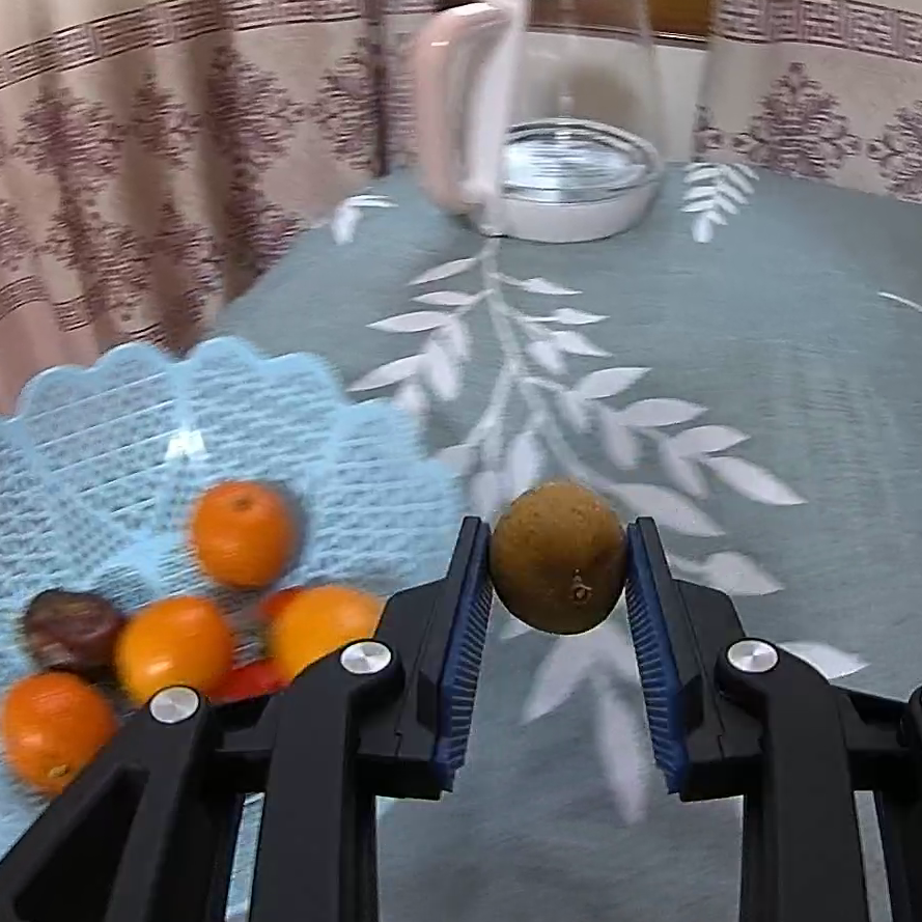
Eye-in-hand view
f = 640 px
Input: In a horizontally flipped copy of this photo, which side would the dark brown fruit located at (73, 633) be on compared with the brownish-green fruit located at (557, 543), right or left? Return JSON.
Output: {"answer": "right"}
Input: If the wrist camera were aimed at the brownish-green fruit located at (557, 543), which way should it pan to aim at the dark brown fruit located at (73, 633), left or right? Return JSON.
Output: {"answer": "left"}
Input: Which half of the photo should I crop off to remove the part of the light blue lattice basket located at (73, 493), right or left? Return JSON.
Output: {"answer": "left"}
